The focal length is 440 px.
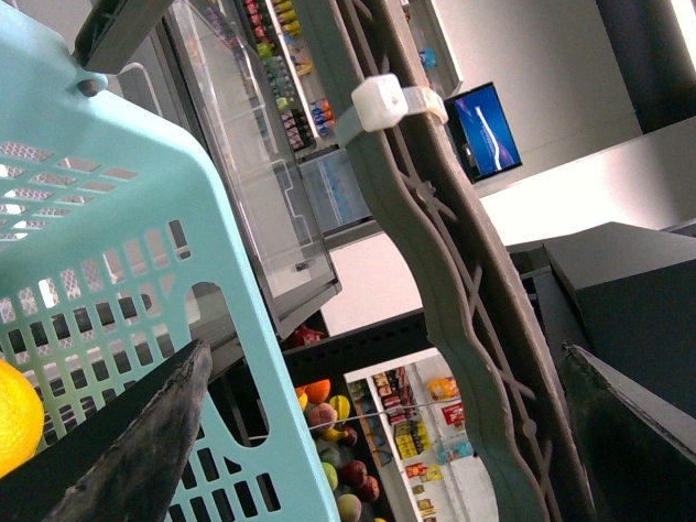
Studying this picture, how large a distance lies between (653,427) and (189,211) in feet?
0.82

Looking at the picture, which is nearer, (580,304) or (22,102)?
(22,102)

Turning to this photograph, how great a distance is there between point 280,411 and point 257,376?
0.03 m

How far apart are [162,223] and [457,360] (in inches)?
9.18

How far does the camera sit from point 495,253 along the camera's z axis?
8.2cm

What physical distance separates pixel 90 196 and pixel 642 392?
10.19 inches

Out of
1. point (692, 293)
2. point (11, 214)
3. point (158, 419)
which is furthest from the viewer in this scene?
point (692, 293)

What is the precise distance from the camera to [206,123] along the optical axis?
867 millimetres

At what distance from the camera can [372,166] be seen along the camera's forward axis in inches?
3.06

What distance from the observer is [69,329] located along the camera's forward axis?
272 mm

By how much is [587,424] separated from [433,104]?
0.07 meters

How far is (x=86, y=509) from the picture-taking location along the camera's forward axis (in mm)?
59

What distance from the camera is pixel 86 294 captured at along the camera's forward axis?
10.63 inches

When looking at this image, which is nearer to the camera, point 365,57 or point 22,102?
point 365,57

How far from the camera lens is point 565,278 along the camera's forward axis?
379 mm

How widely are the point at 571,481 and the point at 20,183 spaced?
0.23 meters

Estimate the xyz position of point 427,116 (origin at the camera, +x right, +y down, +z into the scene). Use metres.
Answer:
(0.015, -0.026, 0.080)

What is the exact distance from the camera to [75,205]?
9.41 inches

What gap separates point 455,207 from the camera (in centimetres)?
8.2

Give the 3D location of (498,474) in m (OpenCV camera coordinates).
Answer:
(0.028, 0.040, 0.081)

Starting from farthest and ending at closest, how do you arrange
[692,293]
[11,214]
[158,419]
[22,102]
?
1. [692,293]
2. [11,214]
3. [22,102]
4. [158,419]

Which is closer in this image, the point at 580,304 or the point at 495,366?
the point at 495,366

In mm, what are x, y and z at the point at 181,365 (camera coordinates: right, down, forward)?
(-33, 21, 86)
